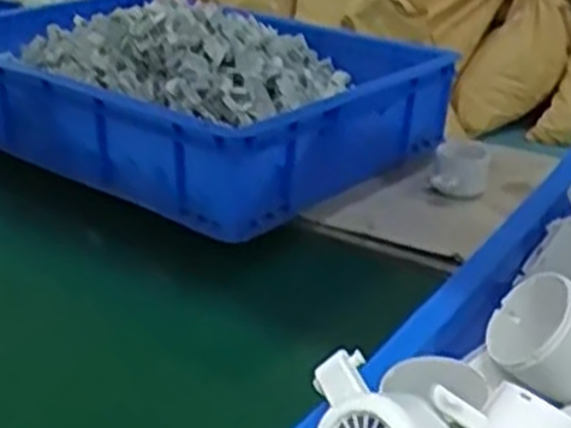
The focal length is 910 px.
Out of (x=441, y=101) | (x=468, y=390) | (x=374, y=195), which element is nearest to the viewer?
(x=468, y=390)

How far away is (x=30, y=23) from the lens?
1175 millimetres

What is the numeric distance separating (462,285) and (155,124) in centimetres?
36.9

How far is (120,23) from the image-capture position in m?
1.075

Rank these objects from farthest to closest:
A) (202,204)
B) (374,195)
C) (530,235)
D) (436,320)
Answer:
(374,195), (202,204), (530,235), (436,320)

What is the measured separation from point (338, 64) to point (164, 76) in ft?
0.805

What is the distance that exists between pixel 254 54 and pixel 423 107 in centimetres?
20.4

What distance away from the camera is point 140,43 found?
1.034m

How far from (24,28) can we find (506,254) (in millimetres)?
762

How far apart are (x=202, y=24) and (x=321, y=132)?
9.25 inches

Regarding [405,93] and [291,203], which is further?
[405,93]

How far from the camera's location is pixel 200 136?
85.5cm

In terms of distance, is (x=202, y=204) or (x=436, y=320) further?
(x=202, y=204)

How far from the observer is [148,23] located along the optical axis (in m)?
1.052

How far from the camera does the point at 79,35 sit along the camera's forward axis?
43.63 inches

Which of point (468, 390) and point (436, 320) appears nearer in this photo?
point (468, 390)

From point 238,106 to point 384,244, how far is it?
0.740 ft

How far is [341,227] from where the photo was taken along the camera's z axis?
925mm

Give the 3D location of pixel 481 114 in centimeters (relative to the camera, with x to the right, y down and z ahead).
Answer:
(61.5, -31.2, 289.6)

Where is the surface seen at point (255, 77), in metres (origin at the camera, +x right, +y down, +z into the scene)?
(-0.034, -0.155, 1.031)

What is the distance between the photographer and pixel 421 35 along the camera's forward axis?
109.59 inches

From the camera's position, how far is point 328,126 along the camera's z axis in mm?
910

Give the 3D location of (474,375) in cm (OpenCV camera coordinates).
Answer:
(10.2, 8.8, 50.0)
